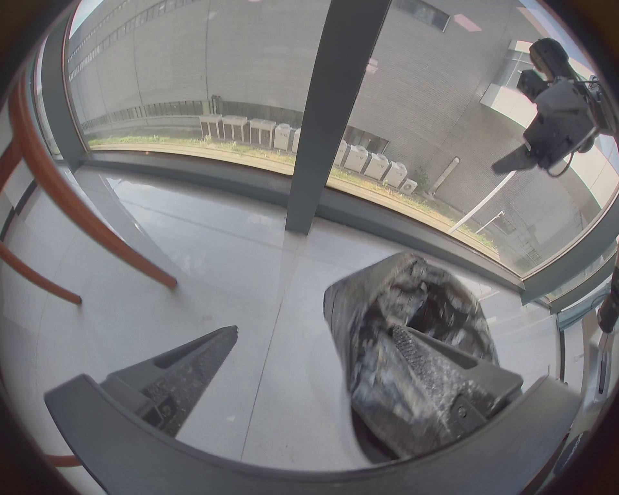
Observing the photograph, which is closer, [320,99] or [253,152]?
[320,99]

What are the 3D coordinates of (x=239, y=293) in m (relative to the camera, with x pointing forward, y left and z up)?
(0.319, 0.141, -0.093)

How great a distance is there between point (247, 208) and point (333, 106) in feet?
1.077

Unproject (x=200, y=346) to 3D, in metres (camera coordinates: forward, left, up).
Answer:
(0.063, 0.051, -0.047)

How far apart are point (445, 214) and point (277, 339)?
608 mm

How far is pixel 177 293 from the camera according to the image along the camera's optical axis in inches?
11.21

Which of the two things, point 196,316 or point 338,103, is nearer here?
point 338,103

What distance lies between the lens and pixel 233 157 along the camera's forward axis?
437mm

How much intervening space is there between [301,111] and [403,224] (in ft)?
1.362

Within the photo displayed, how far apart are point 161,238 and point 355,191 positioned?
0.540 meters

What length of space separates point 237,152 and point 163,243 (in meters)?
0.318

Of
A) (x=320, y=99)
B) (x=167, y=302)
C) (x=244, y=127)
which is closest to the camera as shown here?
(x=320, y=99)

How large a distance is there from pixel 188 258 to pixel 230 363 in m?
0.239

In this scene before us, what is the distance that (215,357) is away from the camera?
71 mm

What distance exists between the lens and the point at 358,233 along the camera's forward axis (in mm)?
471

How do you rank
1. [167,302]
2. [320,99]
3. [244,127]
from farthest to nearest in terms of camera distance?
1. [244,127]
2. [167,302]
3. [320,99]

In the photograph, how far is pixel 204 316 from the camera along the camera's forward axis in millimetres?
278

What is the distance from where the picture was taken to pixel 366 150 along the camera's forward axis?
367 millimetres

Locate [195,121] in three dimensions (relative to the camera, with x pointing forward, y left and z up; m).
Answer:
(0.347, 0.321, 0.357)

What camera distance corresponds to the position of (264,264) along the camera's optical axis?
0.363 meters

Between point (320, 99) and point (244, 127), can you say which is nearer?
point (320, 99)

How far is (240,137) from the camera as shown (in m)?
0.391

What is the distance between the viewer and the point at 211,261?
336 millimetres
